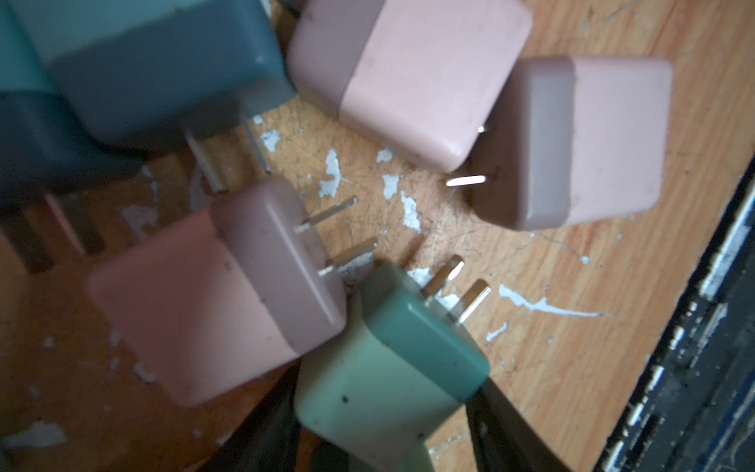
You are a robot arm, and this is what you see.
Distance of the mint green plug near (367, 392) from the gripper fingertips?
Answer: 2.6 cm.
